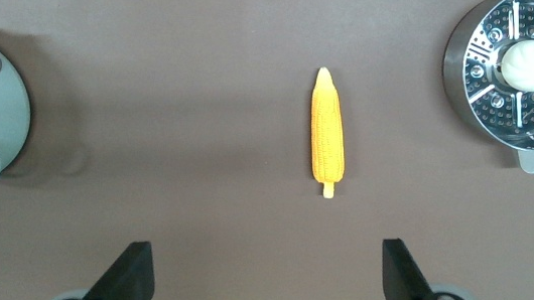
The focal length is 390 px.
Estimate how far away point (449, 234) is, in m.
0.665
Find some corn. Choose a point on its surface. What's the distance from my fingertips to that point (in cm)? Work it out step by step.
Where the fingertips would meet: at (269, 246), depth ≈ 16.4 cm
Corn: at (327, 132), depth ≈ 60.6 cm
Ahead = object depth - fingertip depth = 60.6 - 16.4 = 44.2 cm
Right of the fingertips ≈ 6.2 cm
Down from the fingertips ≈ -1.6 cm
Total distance = sqrt(ahead^2 + right^2 + down^2) = sqrt(44.2^2 + 6.2^2 + (-1.6)^2) = 44.7 cm
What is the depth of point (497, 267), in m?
0.672
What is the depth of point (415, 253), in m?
0.671
